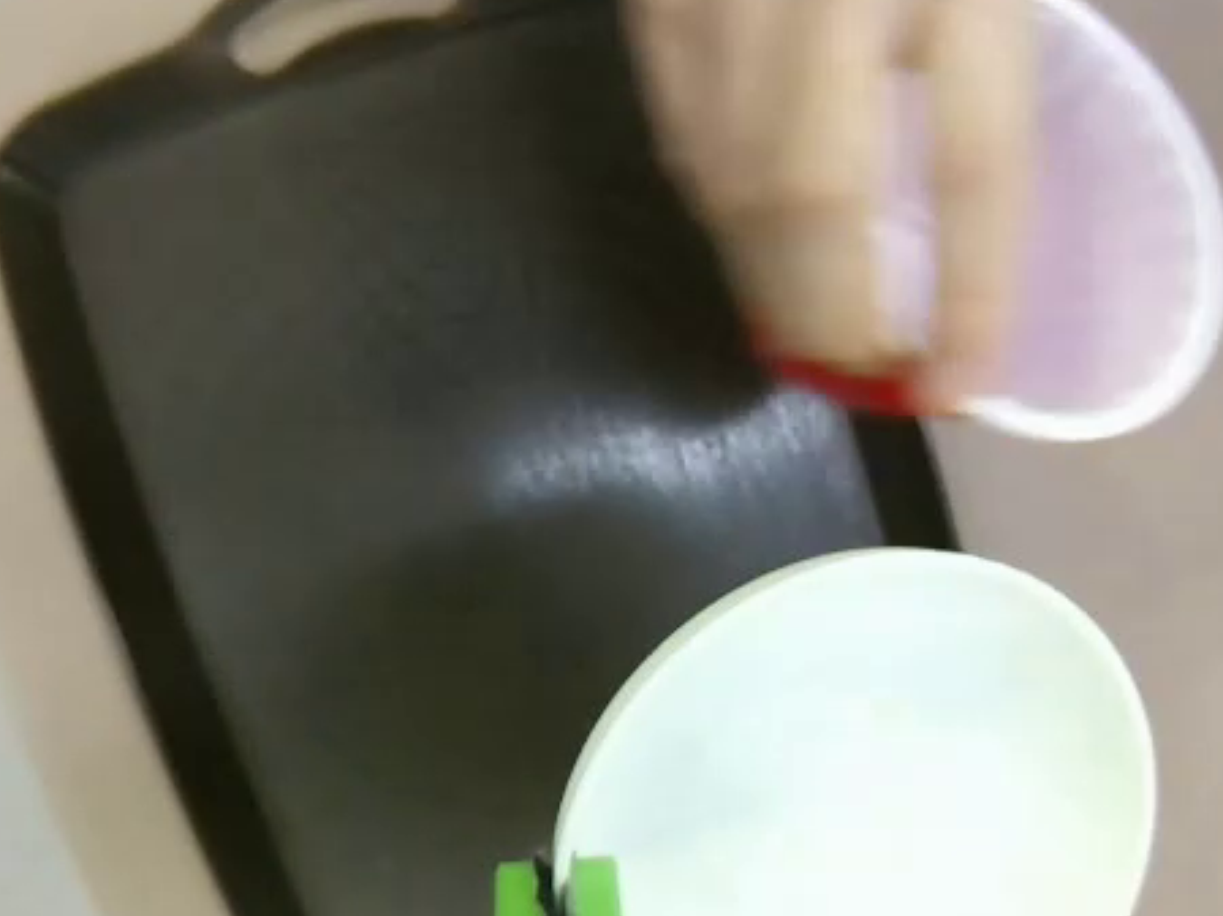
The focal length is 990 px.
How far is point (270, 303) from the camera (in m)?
0.326
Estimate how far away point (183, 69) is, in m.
0.301
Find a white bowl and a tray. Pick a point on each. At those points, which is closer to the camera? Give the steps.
White bowl: at (868, 789), depth ~ 15.6 cm
Tray: at (417, 428), depth ~ 33.1 cm
Depths: 15.6 < 33.1
Answer: white bowl
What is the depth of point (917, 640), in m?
0.147
